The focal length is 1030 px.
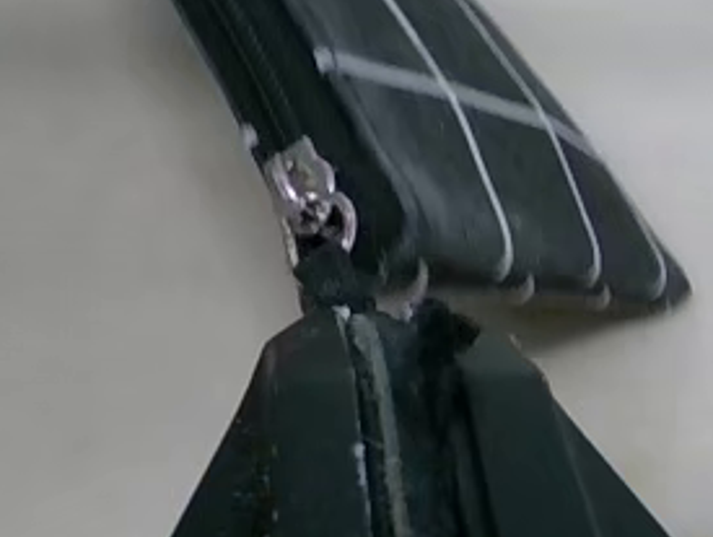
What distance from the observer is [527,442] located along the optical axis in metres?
0.070

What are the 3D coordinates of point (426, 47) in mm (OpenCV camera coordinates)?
(12, -38, 178)

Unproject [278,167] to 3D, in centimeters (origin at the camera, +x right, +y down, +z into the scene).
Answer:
(-1.0, -1.3, 13.2)

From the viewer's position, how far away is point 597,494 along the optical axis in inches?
2.74

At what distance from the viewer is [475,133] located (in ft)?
0.560

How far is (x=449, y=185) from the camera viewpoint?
14.7cm

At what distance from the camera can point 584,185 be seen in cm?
20.0

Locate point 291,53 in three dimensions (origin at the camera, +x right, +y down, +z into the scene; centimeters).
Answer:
(-0.9, -3.0, 14.0)

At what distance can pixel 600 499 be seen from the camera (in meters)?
0.069

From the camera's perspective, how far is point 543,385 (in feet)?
0.251

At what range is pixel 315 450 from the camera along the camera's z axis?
0.223 ft

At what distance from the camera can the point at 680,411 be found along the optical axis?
209 millimetres
